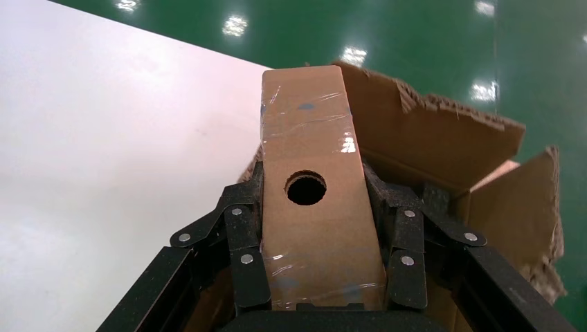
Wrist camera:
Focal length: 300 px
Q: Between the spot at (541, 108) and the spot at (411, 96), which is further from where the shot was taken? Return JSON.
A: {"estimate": "spot at (541, 108)"}
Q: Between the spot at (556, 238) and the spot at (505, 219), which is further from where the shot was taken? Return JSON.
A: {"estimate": "spot at (505, 219)"}
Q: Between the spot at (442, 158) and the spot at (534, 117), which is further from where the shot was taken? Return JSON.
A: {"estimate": "spot at (534, 117)"}
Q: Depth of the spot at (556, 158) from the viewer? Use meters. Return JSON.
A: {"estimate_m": 0.326}
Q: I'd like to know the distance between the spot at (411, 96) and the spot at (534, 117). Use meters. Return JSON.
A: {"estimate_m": 1.638}
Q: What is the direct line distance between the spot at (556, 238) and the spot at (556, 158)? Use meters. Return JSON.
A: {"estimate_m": 0.093}
